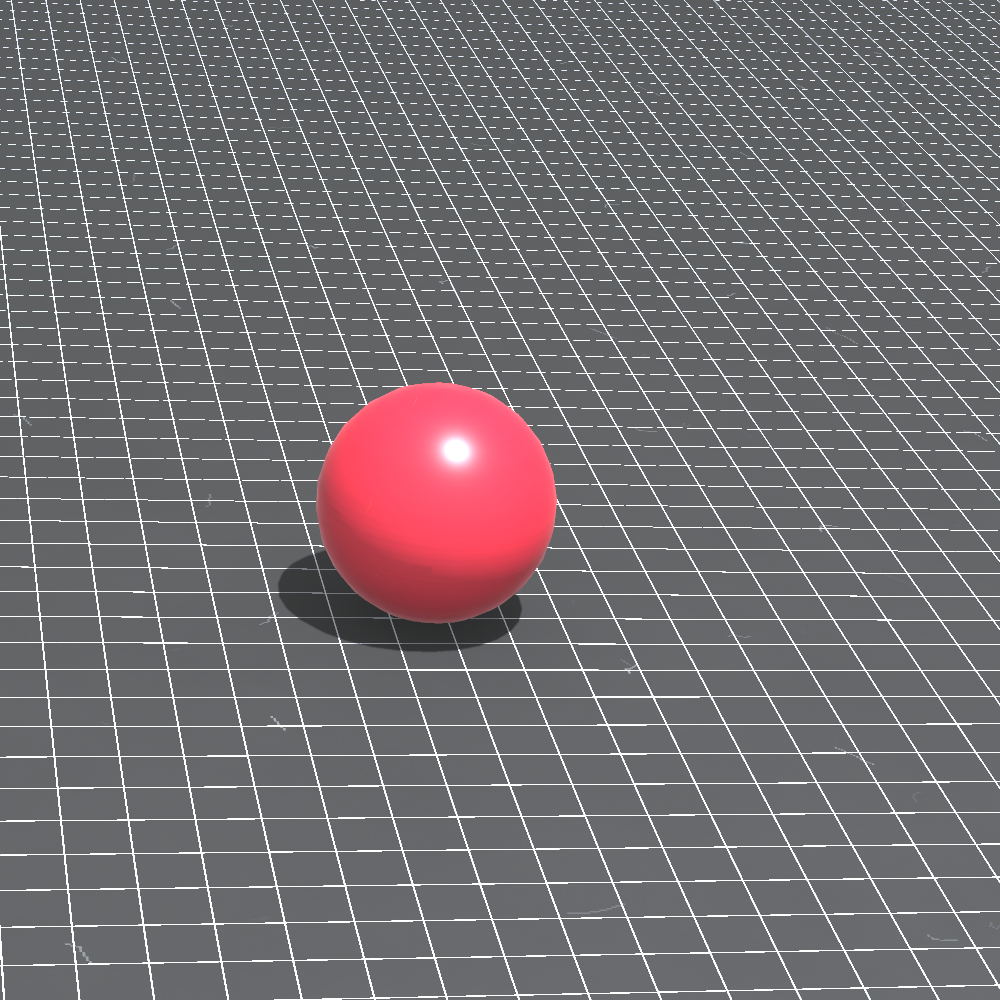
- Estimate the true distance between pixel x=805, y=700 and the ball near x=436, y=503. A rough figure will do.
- 97 mm
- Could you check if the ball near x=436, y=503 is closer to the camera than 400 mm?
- no
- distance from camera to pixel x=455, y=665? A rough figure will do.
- 711 mm
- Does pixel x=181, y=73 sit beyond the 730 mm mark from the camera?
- yes
